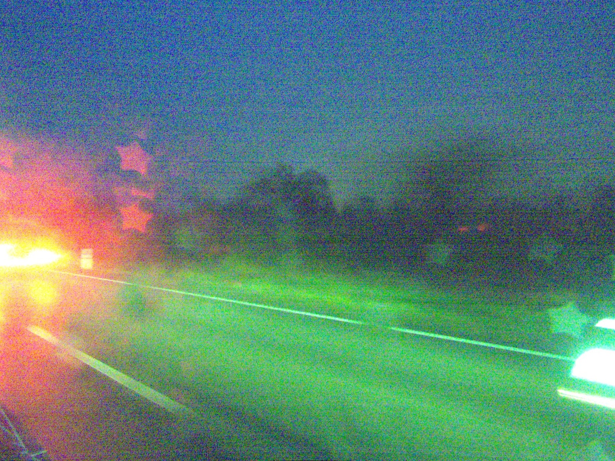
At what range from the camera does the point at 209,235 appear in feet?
50.6

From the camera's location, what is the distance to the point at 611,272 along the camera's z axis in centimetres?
745

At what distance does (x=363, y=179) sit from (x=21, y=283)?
38.3 ft

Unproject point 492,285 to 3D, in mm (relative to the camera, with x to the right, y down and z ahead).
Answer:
(4187, 1207, 8626)

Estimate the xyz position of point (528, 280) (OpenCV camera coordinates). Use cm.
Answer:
(471, 103, 813)

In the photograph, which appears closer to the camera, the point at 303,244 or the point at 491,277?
the point at 491,277

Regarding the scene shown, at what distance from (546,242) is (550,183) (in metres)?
1.22

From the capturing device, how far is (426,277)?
9.92m

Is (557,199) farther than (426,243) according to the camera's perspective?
No

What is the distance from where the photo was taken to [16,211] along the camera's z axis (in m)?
40.4

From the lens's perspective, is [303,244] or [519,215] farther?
[303,244]

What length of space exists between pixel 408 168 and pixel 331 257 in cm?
344

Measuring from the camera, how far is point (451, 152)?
10.0 meters

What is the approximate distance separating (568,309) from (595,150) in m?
3.15

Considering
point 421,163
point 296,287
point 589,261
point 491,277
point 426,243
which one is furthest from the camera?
point 296,287

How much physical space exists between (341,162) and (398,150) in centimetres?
232

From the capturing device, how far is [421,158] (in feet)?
33.5

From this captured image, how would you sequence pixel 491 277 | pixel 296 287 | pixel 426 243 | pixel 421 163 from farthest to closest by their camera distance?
pixel 296 287
pixel 421 163
pixel 426 243
pixel 491 277

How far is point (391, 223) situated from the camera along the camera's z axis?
1119 cm

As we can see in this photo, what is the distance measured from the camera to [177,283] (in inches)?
479

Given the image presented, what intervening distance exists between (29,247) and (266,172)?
853cm

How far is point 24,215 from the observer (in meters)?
35.2

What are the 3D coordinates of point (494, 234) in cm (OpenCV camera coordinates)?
(417, 9, 852)
